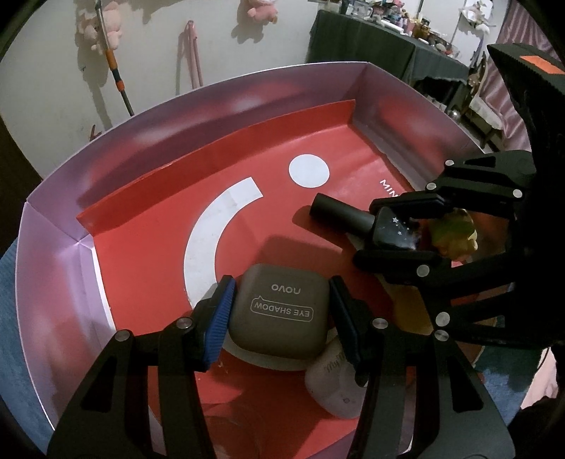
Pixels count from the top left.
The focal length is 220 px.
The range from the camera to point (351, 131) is 18.9 centimetres.
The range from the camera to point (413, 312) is 10.7 centimetres.
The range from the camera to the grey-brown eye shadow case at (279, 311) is 9.8 centimetres.
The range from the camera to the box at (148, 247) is 13.0 centimetres.
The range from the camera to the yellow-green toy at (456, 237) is 11.5 centimetres.
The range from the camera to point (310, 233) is 14.4 centimetres.
